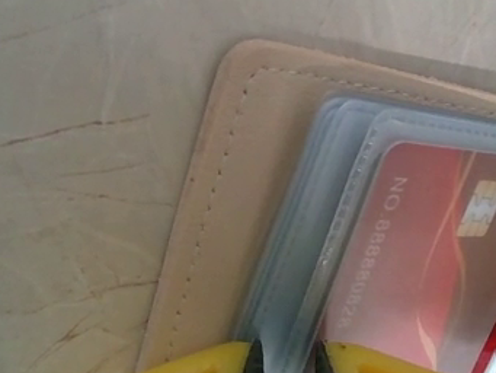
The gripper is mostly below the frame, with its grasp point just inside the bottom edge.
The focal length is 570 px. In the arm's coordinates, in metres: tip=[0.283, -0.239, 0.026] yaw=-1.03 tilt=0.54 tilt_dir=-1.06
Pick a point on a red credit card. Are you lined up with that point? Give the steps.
Red credit card: at (448, 241)
Spot straight below the gripper: (279, 359)
Error right in the picture ≈ 0.034 m
Error up in the picture ≈ 0.012 m
Picture right, in the arm's axes = (cos(yaw), sin(yaw)) = (cos(-1.03), sin(-1.03)) = (0.515, -0.857)
Picture up, in the arm's axes = (-sin(yaw), cos(yaw)) = (0.857, 0.515)
Move = error right × picture right + error up × picture up = 0.034 × (0.515, -0.857) + 0.012 × (0.857, 0.515) = (0.028, -0.023) m
Goal = tip + move = (0.283, -0.239) + (0.028, -0.023) = (0.311, -0.262) m
Distance to move = √(0.028² + (-0.023)²) = 0.036 m
Lined up (within 0.02 m)? 0.036 ≥ 0.02, so no
